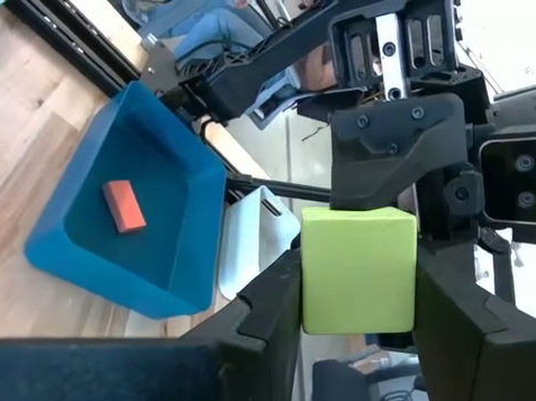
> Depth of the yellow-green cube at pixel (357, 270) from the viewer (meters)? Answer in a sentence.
The camera sees the yellow-green cube at pixel (357, 270) at a depth of 0.094 m.
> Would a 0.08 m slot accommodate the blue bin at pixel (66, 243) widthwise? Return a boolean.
False
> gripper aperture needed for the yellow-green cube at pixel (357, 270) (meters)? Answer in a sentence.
Width-wise, the yellow-green cube at pixel (357, 270) comes in at 0.029 m.
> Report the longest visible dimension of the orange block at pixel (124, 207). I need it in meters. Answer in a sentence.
In real life, the orange block at pixel (124, 207) is about 0.063 m long.
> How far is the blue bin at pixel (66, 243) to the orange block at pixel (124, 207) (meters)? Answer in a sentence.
The blue bin at pixel (66, 243) and the orange block at pixel (124, 207) sit about 0.129 m from each other.
